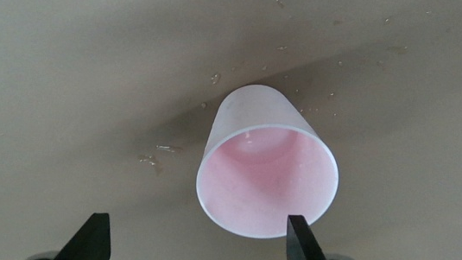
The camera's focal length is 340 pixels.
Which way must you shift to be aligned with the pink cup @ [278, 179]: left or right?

Right, as far as I can tell.

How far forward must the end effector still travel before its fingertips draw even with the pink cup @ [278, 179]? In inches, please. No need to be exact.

Something like 3 inches.

